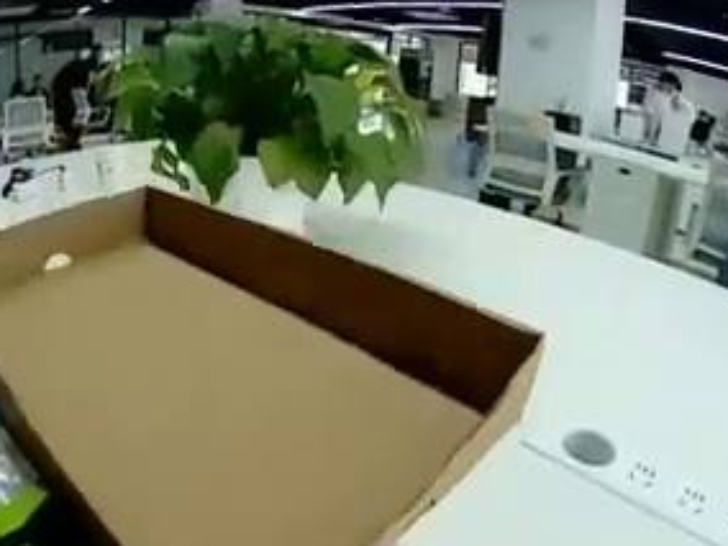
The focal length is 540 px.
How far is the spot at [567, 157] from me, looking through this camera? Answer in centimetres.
The depth is 315.9 cm.
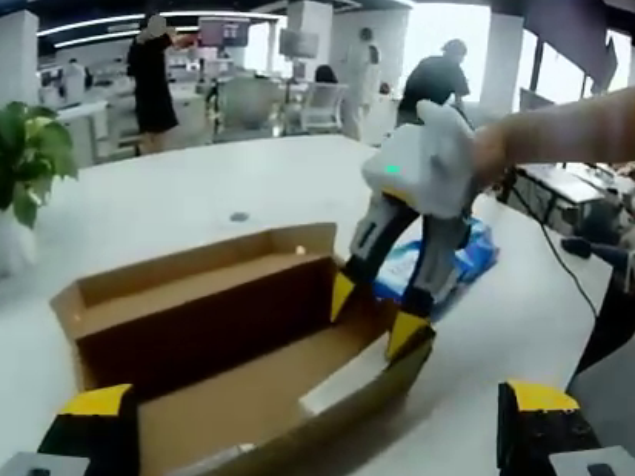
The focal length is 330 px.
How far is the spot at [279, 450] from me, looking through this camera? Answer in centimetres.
The depth is 19.1 cm.
